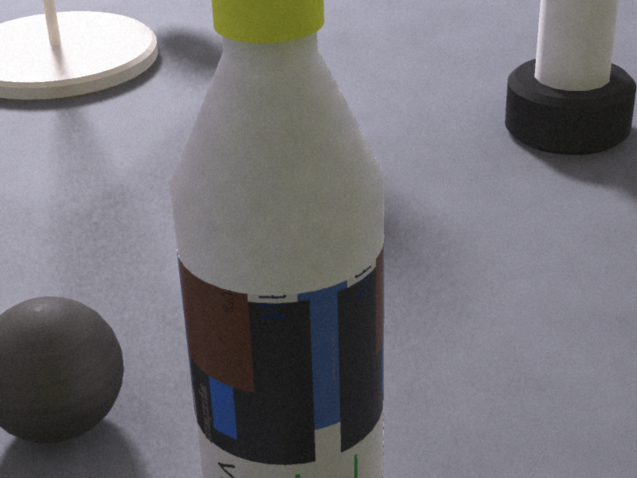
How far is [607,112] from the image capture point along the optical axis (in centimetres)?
62.0

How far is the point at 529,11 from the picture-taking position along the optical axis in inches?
33.20

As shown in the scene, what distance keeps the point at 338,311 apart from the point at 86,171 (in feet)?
1.161

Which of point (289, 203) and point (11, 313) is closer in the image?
point (289, 203)

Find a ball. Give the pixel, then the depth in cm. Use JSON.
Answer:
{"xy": [56, 369], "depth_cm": 40.2}

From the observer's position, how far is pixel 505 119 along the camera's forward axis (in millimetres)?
663

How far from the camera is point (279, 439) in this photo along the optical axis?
13.10 inches

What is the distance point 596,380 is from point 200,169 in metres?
0.229

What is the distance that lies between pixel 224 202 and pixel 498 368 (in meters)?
0.208

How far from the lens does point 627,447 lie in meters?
0.423

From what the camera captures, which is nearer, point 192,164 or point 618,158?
point 192,164

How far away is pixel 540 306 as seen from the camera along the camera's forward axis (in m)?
0.506

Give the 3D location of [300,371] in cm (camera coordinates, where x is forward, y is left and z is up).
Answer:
(32.0, 0.5, -3.9)

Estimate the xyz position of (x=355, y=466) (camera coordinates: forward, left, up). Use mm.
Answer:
(350, -12, -72)

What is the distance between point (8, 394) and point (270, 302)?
14.4 centimetres

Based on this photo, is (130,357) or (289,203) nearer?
(289,203)

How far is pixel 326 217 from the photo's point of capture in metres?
0.298

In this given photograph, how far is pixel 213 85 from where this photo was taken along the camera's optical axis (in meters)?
0.302
